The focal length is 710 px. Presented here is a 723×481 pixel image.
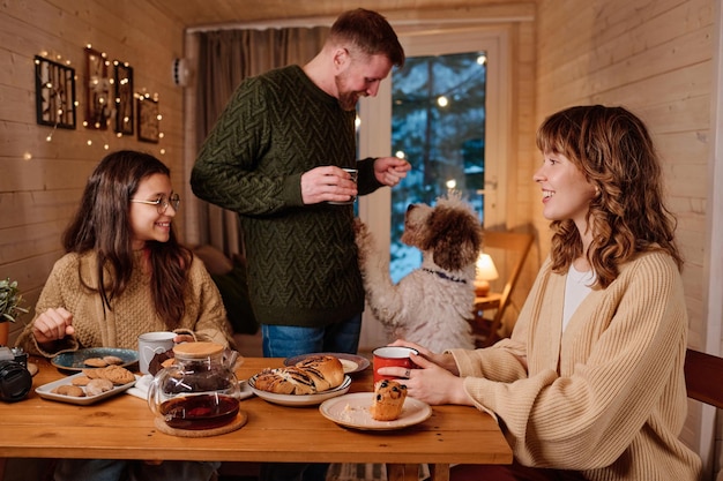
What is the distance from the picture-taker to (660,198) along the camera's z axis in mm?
1581

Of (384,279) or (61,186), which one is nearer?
(384,279)

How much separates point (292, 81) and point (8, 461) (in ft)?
6.00

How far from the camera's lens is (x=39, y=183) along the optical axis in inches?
125

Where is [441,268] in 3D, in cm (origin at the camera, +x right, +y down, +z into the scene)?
(32, 11, 286)

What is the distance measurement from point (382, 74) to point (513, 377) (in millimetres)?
1044

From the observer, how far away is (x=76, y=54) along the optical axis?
352 centimetres

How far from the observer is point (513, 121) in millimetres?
5102

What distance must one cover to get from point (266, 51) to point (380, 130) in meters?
1.03

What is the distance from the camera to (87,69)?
3627 millimetres

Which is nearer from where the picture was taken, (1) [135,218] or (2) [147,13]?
(1) [135,218]

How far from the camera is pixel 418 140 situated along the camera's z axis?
5348 mm

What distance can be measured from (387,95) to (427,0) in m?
0.74

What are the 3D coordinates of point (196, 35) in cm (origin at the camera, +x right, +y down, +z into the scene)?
(-124, -155, 536)

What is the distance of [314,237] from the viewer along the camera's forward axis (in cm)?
218

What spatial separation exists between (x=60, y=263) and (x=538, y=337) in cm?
133

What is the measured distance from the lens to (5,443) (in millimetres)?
1263

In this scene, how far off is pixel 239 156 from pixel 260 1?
9.73 feet

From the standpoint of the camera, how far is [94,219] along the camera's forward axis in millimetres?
2113

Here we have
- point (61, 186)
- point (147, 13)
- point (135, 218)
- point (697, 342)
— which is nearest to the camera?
point (135, 218)

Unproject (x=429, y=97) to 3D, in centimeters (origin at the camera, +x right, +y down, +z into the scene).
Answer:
(50, -107, 530)

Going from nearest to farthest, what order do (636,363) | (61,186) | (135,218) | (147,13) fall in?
(636,363), (135,218), (61,186), (147,13)

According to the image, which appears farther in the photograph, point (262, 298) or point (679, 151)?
point (679, 151)
